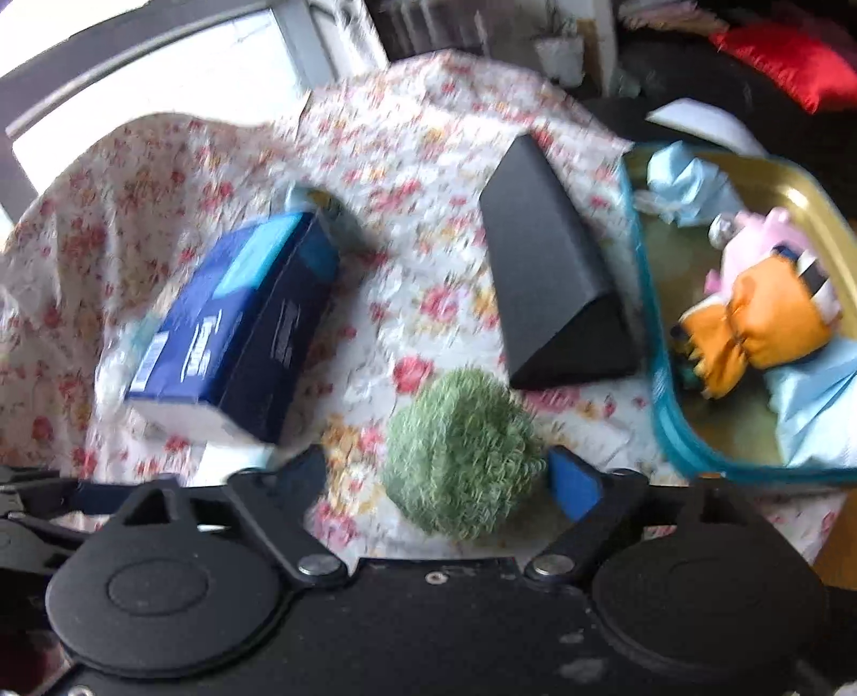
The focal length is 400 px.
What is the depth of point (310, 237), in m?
0.241
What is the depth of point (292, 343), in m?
0.222
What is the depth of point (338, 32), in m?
0.940
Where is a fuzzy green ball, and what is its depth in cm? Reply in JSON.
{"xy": [461, 450], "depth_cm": 12.3}
